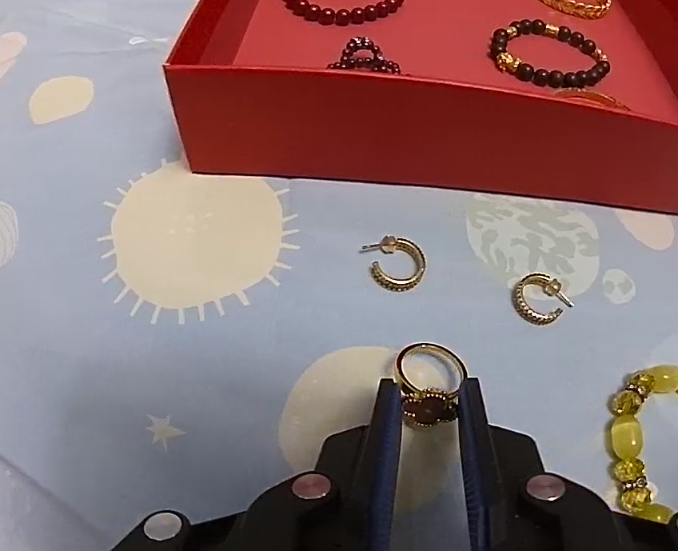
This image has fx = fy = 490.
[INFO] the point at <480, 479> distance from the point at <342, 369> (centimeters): 6
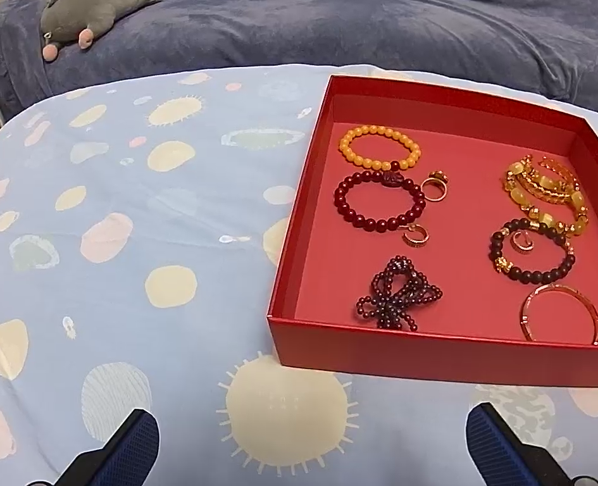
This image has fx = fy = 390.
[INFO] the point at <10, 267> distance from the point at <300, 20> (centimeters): 78
